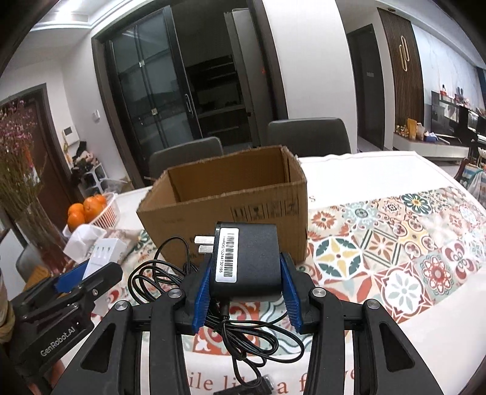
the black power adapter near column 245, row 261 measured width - 4.0 centimeters
